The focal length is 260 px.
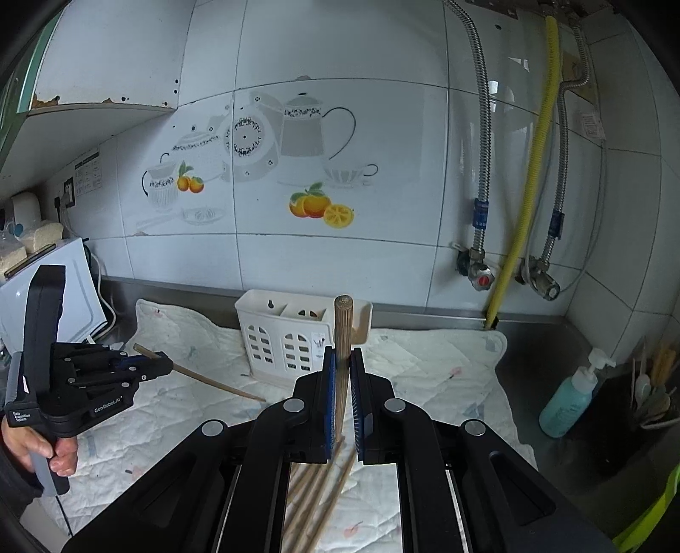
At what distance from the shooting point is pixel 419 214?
36.8 cm

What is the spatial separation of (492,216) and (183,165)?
1.742ft

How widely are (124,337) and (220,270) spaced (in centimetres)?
35.3

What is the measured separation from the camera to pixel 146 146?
0.357 m

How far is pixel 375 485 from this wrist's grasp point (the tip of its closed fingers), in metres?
0.245

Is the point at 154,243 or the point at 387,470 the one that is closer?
the point at 387,470

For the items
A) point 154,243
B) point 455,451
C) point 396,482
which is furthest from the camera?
point 154,243

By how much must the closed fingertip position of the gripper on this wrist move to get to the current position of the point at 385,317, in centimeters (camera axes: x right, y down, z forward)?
(7.5, 1.1, 29.9)

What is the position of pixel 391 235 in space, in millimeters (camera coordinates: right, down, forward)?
(80, -83, 388)

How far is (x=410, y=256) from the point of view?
399mm

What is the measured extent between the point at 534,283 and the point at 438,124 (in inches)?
11.46

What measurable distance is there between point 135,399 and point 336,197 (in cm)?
48.5

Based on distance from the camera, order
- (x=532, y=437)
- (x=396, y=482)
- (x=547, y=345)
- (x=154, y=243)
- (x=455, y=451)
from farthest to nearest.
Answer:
(x=154, y=243), (x=547, y=345), (x=532, y=437), (x=396, y=482), (x=455, y=451)

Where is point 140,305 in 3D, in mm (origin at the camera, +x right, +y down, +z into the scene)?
(-465, 38, 484)

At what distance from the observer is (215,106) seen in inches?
12.61

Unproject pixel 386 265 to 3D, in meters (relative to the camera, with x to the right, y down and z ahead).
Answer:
(0.075, -0.038, 0.412)

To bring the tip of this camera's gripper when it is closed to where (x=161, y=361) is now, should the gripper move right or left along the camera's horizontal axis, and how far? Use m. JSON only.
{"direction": "left", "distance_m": 0.171}

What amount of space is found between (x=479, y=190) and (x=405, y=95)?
0.172m

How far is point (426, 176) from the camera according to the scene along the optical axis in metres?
0.341

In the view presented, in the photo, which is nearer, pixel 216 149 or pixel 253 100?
pixel 253 100

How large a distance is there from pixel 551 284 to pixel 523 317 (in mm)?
123

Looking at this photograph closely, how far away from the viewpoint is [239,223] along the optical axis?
0.411 m

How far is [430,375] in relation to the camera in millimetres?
429

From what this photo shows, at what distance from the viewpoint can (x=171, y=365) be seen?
213mm

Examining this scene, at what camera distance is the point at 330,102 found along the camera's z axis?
0.309 m

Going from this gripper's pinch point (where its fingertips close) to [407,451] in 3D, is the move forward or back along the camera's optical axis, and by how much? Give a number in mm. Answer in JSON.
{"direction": "back", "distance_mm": 71}

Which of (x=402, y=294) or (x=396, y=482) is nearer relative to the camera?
(x=396, y=482)
